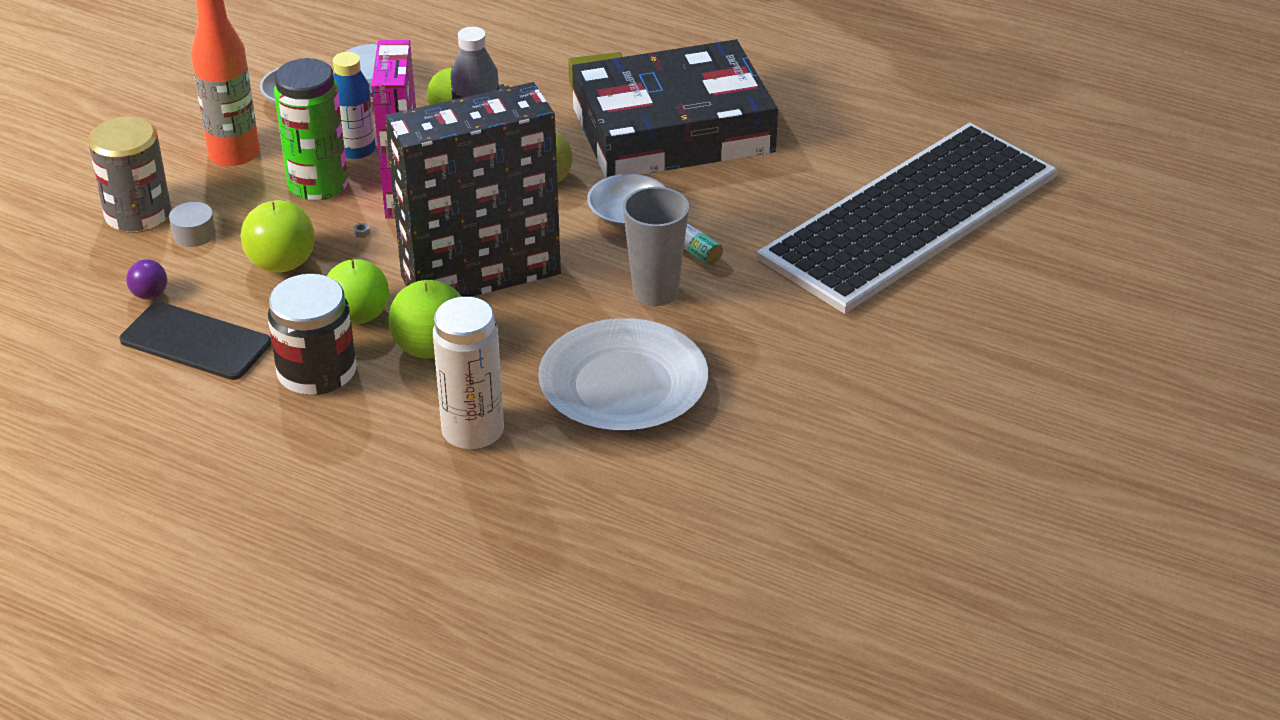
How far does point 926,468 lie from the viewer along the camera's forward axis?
202.4 centimetres

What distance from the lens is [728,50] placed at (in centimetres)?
247.8

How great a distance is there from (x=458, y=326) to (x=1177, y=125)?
98.5 cm

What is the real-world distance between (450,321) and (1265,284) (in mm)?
895

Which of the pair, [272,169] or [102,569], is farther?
[272,169]

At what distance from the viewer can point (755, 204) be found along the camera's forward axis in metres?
2.350

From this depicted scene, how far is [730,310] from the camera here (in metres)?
2.208

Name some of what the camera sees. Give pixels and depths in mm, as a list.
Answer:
- jar (310, 129): 2288 mm

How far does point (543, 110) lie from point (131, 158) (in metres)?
0.469

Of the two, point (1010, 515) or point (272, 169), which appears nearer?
point (1010, 515)

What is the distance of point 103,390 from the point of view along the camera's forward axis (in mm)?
2115

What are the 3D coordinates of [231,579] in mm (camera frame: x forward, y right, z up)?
(1916, -375, -202)

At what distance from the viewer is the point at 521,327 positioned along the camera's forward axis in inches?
86.13

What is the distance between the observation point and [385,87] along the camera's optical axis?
7.278 ft

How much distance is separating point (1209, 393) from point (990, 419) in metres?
0.229

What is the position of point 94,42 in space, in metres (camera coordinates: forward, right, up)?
(2.613, -0.684, 0.398)

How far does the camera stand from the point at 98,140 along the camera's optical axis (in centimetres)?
225.8

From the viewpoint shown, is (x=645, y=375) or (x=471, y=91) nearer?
(x=645, y=375)
